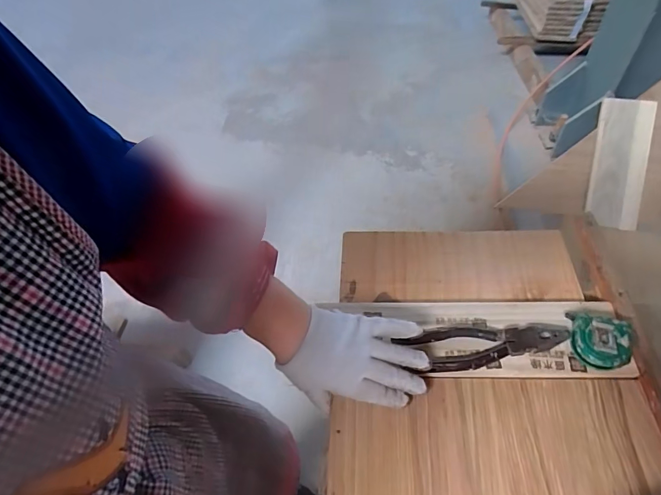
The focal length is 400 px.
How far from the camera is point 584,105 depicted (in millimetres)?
1135

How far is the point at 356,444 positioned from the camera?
42.5cm

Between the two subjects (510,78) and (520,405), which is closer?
(520,405)

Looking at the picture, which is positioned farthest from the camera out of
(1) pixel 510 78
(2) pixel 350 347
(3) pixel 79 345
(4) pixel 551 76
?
(1) pixel 510 78

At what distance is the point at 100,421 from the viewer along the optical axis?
0.725 feet

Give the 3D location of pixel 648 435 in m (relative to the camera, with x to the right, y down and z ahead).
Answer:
(0.321, 0.190, 0.394)

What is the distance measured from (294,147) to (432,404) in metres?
1.362

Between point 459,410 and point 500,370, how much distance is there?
0.217 ft

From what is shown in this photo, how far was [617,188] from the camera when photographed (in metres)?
1.056

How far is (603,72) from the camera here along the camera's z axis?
1.080m

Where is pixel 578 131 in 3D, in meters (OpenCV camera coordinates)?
(0.760, -0.356, 1.175)

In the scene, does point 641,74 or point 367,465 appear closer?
point 367,465

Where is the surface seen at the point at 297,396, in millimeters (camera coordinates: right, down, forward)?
(-92, 424, 1184)

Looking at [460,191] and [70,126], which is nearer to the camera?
[70,126]

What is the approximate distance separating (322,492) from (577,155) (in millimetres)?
1146

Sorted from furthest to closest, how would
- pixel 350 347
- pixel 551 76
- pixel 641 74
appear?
pixel 551 76
pixel 641 74
pixel 350 347

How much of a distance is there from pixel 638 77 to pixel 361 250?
1020 millimetres

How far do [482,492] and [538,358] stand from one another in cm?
15.4

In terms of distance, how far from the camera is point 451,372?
1.487ft

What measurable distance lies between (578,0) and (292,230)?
4.317ft

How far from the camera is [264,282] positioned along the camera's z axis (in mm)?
401

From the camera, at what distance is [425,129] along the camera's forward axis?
172.4 cm

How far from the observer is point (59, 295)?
0.212m
